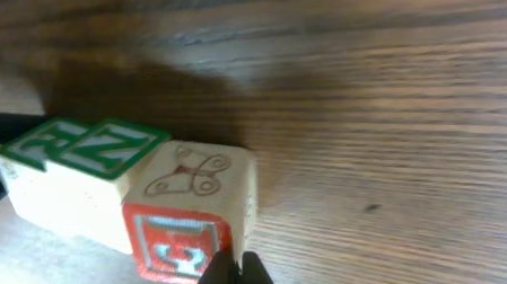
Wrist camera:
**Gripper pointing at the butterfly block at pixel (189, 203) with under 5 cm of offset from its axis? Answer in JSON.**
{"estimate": true}

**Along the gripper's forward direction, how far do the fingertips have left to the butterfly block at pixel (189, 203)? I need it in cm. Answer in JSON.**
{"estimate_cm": 0.7}

